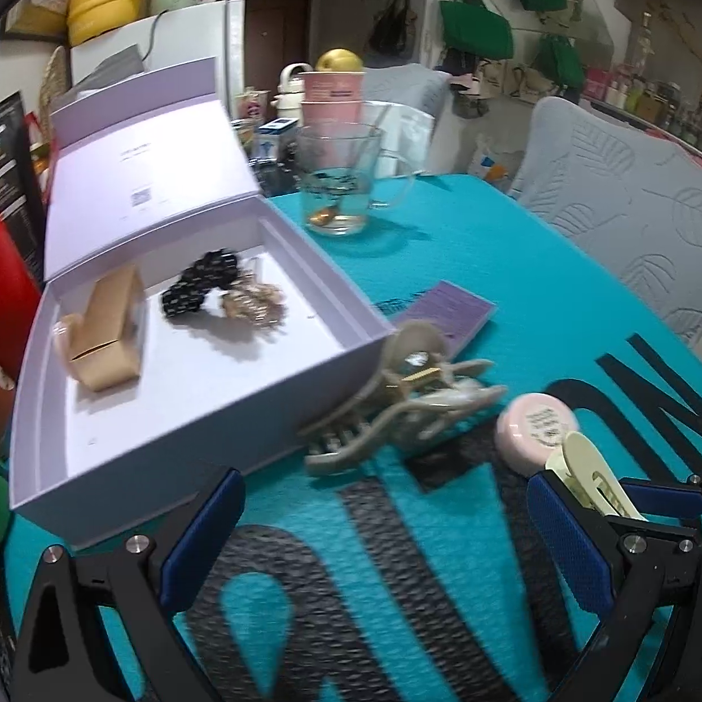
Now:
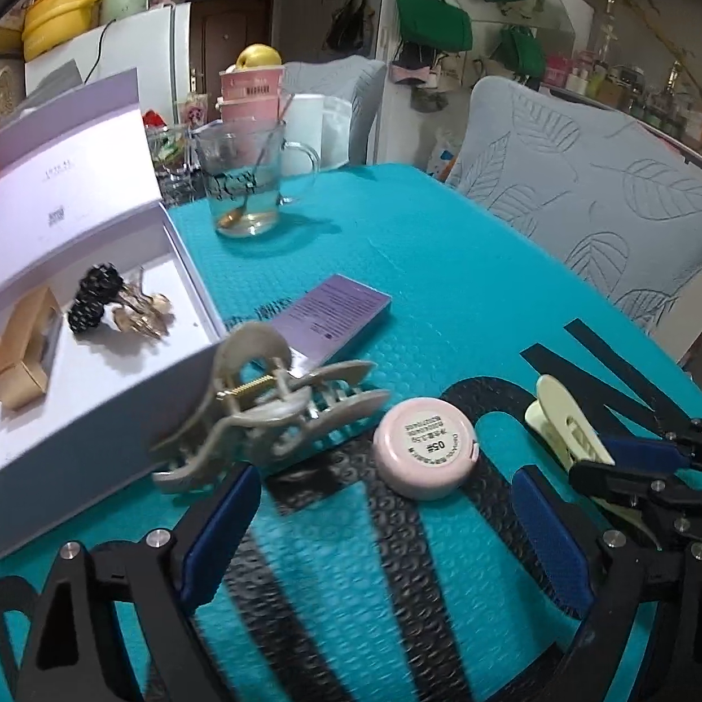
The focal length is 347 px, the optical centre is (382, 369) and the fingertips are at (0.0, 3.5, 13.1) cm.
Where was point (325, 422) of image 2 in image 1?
[464, 411]
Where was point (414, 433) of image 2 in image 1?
[534, 422]
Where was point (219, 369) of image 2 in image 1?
[390, 360]
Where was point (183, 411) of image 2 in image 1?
[339, 397]
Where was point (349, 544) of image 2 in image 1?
[482, 516]
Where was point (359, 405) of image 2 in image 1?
[487, 398]
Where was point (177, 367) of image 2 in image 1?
[347, 356]
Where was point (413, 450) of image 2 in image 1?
[536, 435]
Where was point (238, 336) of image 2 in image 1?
[406, 332]
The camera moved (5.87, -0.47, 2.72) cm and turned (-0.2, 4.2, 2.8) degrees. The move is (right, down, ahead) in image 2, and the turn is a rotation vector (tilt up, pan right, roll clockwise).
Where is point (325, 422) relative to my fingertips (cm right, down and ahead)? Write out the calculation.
In image 1: (464, 411)
Lens distortion: small
With the camera's turn undone = (464, 411) rotated by (0.2, -4.2, -2.8) degrees = (439, 406)
Shift in x = 439 - 325 = 114 px
Pixels from centre = 439 - 382 = 57 px
Depth = (focal length · move right - pixels from centre · move ahead) / shift = (347 · 5.87 - 57 · 2.72) / 114 = (2036.89 - 155.04) / 114 = 1881.85 / 114 = 16.5 cm
Right of the camera = (x - centre x) · depth / focal length = (325 - 382) · 16.5 / 347 = -2.7 cm
Down from the camera = (y - centre y) · depth / focal length = (422 - 369) · 16.5 / 347 = 2.5 cm
From the fingertips = (right, down, depth) - fingertips = (-2.7, 2.5, 16.5) - (0.0, 3.5, 13.1) = (-2.7, -1.0, 3.4) cm
Between the fingers? no
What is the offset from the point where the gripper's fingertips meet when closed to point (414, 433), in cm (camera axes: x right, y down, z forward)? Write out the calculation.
In image 1: (534, 422)
Lens distortion: too large to triangulate
Depth ≈ 15.8 cm
Right of the camera = (x - centre x) · depth / focal length = (414 - 382) · 15.8 / 347 = 1.5 cm
Down from the camera = (y - centre y) · depth / focal length = (433 - 369) · 15.8 / 347 = 2.9 cm
From the fingertips = (right, down, depth) - fingertips = (1.5, 2.9, 15.8) - (0.0, 3.5, 13.1) = (1.5, -0.6, 2.7) cm
Between the fingers? no
